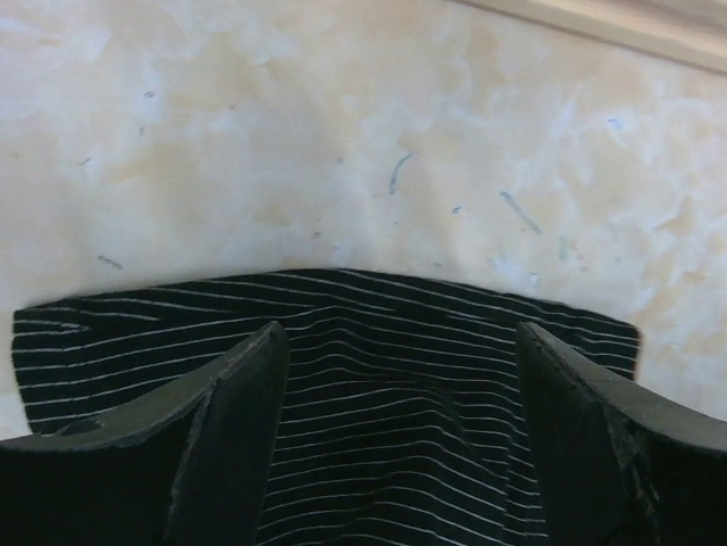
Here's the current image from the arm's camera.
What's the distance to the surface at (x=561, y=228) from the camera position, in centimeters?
Depth: 20.5 centimeters.
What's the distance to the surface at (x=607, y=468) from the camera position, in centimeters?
Depth: 8.1 centimeters.
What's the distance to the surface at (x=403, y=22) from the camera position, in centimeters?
Depth: 19.0 centimeters.
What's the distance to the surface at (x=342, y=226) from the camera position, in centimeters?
Depth: 18.2 centimeters.
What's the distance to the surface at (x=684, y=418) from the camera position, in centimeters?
Depth: 7.6 centimeters.
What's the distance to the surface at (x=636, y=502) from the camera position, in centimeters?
Depth: 7.1 centimeters.
